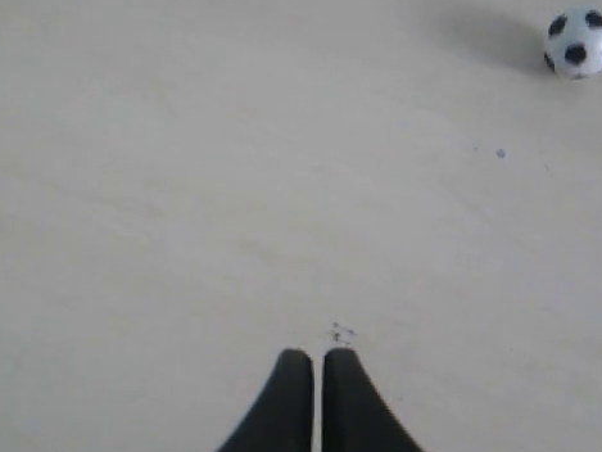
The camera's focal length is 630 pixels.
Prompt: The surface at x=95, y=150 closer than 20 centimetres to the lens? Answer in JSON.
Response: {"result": false}

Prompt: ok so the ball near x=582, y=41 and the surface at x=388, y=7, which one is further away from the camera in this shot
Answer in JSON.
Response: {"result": "surface at x=388, y=7"}

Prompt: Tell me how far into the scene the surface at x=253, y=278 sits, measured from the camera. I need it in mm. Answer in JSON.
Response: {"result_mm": 313}

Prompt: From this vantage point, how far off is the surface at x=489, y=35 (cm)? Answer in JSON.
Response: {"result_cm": 36.2}

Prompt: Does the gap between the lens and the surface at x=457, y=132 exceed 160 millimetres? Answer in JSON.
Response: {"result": true}

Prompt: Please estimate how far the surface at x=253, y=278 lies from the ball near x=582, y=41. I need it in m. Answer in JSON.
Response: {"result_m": 0.206}

